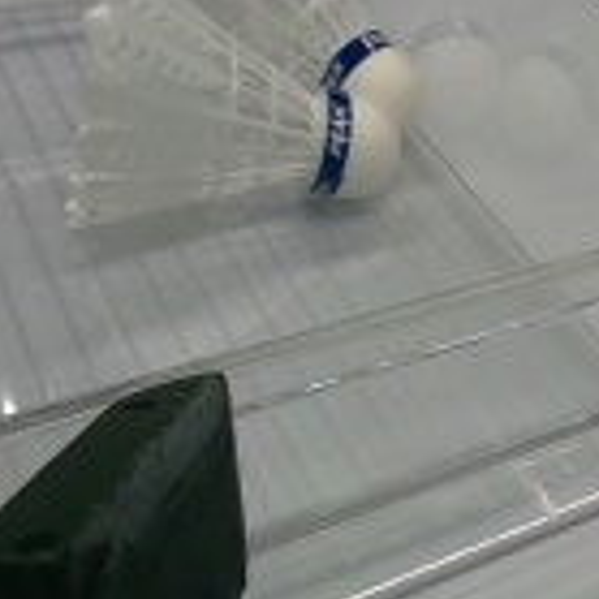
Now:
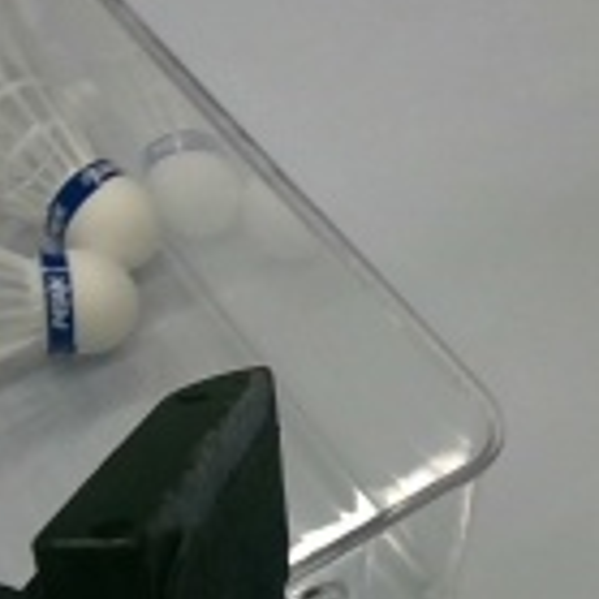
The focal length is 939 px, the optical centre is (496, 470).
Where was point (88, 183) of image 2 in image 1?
[364, 48]
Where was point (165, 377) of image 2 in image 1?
[411, 234]
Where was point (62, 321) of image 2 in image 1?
[338, 148]
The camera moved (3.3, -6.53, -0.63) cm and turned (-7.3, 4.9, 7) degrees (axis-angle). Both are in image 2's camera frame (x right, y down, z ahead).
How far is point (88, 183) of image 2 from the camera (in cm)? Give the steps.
In image 1: (364, 48)
Lens distortion: small
With the camera's turn undone = (364, 48) rotated by (7.3, -4.9, -7) degrees = (206, -88)
Disparity in y = -88 - 183 = -271 px
Pixels from centre = -88 - 470 = -558 px
Depth = (focal length × move down - pixels from centre × move ahead) / disparity = (939 × (-6.53) - (-558) × (-0.63)) / (-271) = (-6131.67 - 351.54) / (-271) = -6483.21 / (-271) = 23.9 cm
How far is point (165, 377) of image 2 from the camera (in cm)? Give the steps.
In image 1: (411, 234)
Lens distortion: small
With the camera's turn undone = (411, 234) rotated by (7.3, -4.9, -7) degrees = (287, 116)
Disparity in y = 116 - 377 = -261 px
Pixels from centre = 116 - 470 = -354 px
Depth = (focal length × move down - pixels from centre × move ahead) / disparity = (939 × (-6.53) - (-354) × (-0.63)) / (-261) = (-6131.67 - 223.02) / (-261) = -6354.69 / (-261) = 24.3 cm
